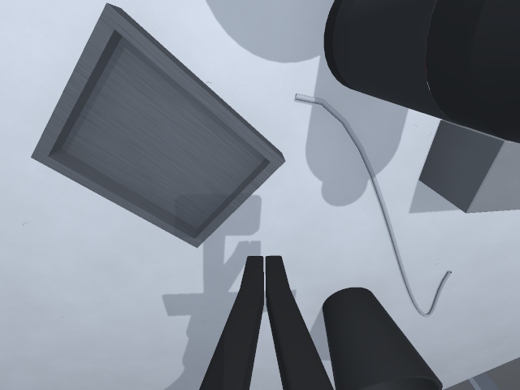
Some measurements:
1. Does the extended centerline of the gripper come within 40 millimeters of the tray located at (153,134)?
No
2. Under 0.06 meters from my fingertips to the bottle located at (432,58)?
No
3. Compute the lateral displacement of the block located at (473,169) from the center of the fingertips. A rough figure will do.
Right: 12 centimeters
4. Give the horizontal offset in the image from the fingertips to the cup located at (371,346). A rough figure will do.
Right: 9 centimeters
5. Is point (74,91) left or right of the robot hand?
Left
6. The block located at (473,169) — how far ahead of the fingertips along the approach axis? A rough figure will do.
4 centimeters
